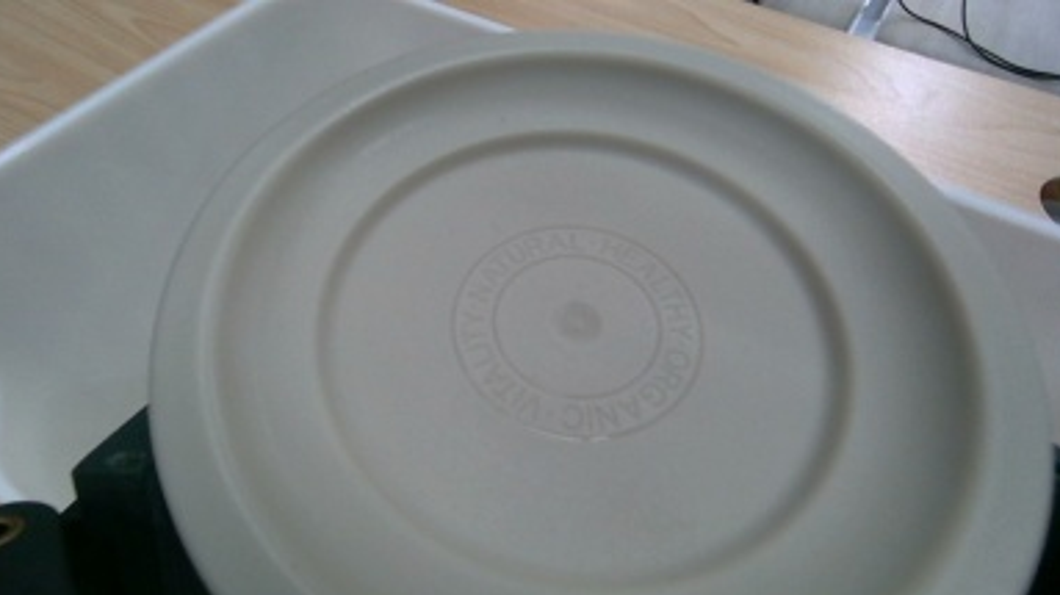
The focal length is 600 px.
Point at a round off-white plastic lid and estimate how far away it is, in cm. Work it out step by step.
Pixel: (599, 402)
Endpoints: (156, 348), (1030, 348)
Size in pixels = 1030 − 156 = 874 px
Physical size ≈ 9.9 cm
Distance = focal length × physical size / size in pixels = 600 × 9.9 / 874 = 6.8 cm
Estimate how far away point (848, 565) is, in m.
0.061
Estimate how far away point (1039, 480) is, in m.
0.060
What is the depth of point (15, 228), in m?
0.123
